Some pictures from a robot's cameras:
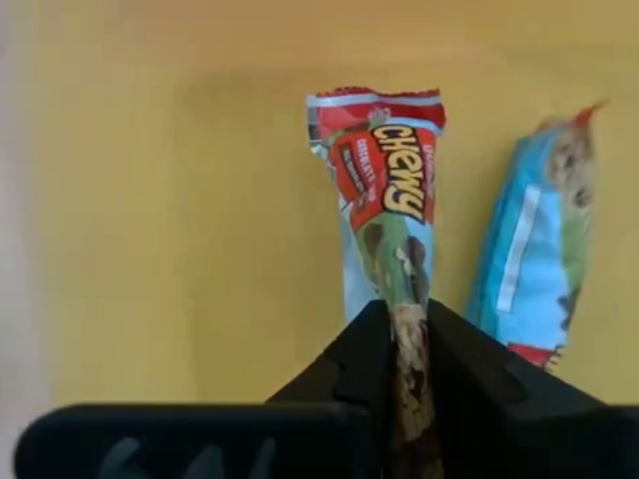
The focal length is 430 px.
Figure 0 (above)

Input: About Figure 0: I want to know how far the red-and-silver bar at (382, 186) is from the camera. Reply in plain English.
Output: That's 4.0 in.
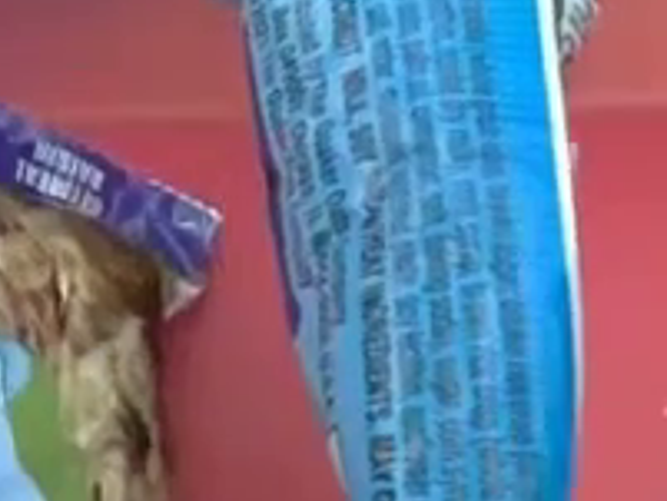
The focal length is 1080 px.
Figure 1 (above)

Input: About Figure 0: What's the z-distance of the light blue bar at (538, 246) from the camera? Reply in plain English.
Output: Maybe 5.4 in.
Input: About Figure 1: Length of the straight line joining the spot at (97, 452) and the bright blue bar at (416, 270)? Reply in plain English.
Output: 2.6 in or so.
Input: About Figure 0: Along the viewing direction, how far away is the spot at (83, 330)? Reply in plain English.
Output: 6.6 in from the camera.
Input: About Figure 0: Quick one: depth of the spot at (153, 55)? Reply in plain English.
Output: Around 6.8 in.
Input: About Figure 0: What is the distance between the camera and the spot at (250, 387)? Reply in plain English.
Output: The spot at (250, 387) sits about 6.5 in away.
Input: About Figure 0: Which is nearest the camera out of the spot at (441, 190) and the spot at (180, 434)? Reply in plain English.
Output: It looks like the spot at (180, 434) is nearer.
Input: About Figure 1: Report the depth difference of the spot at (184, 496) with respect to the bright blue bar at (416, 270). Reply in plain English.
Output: 2.8 in behind.
